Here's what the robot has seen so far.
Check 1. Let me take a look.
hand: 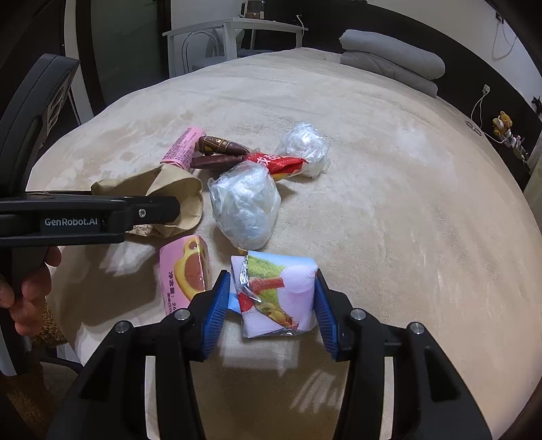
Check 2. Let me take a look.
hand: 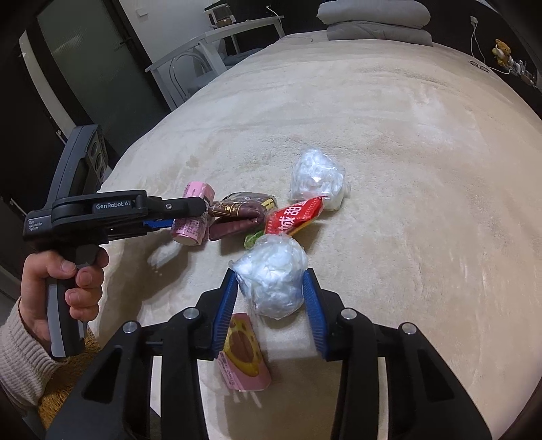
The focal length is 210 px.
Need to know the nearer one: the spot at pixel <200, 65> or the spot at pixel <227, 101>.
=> Going with the spot at pixel <227, 101>.
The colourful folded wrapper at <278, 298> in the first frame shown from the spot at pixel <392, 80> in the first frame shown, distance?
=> Around 126.0 centimeters.
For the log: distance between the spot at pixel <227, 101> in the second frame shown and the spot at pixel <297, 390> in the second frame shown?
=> Around 50.8 centimeters.
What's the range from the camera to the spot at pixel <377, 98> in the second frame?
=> Maybe 25.3 centimeters.
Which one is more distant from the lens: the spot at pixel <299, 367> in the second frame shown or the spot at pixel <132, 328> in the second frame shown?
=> The spot at pixel <299, 367> in the second frame shown, it's more distant.
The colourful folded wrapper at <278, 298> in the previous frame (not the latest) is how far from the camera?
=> Somewhere near 10.0 centimeters.
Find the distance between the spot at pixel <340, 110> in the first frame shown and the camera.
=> 30.5 centimeters, roughly.
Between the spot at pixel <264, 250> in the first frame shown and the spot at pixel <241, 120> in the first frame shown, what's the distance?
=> That's roughly 20.3 centimeters.
